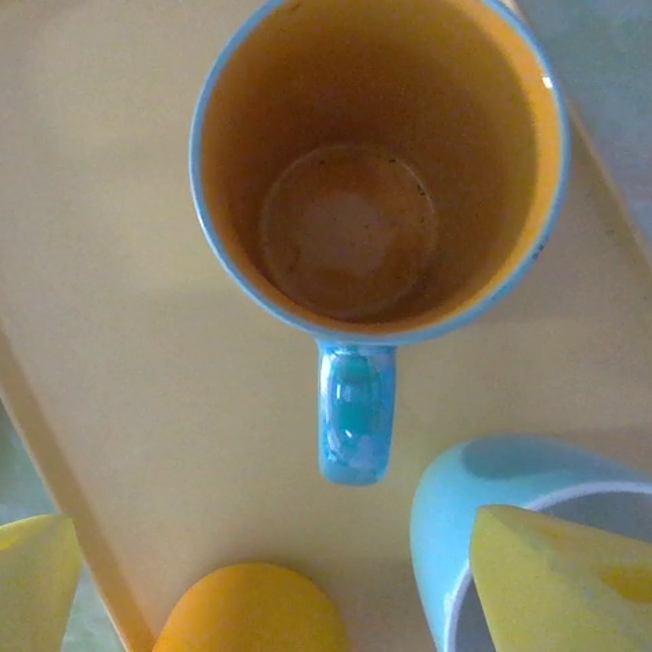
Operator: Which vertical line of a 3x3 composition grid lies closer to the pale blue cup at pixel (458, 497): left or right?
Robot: right
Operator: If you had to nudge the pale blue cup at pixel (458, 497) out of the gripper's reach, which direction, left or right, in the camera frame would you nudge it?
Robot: right
